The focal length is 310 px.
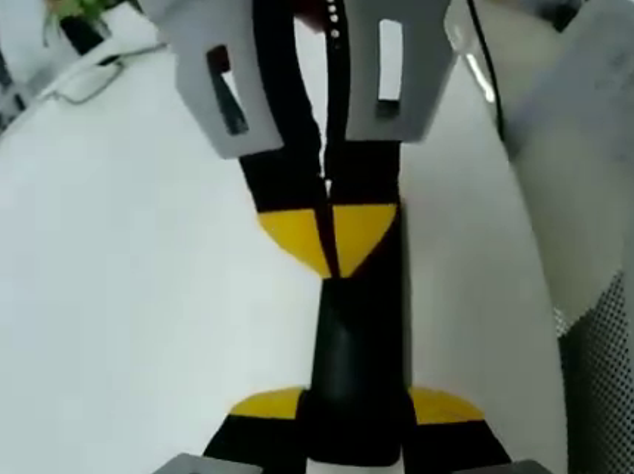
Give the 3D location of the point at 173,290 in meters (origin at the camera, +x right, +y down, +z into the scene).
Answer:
(-0.083, 0.030, 0.165)

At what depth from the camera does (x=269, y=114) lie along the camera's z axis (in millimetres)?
83

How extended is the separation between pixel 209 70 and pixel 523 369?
0.17 metres

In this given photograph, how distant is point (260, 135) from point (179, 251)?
0.12 m

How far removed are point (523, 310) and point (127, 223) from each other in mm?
259

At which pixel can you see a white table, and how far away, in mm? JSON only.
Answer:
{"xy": [92, 296], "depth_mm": 170}

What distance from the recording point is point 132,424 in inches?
4.78

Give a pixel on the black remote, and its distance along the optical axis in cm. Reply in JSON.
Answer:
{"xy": [355, 353], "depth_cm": 12.2}

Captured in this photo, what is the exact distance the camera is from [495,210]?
6.54 inches

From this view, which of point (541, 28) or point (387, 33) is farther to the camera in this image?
point (541, 28)

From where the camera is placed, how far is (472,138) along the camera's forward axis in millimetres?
207

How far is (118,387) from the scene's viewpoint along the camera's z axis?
13.4 centimetres

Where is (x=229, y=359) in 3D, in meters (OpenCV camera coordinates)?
(-0.043, 0.058, 0.139)

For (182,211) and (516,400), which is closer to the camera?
(516,400)

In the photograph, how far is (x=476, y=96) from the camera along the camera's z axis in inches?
9.53

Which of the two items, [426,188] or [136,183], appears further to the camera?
[136,183]

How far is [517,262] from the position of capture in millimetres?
145

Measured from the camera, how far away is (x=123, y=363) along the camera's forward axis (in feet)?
0.47

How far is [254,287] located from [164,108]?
259 mm
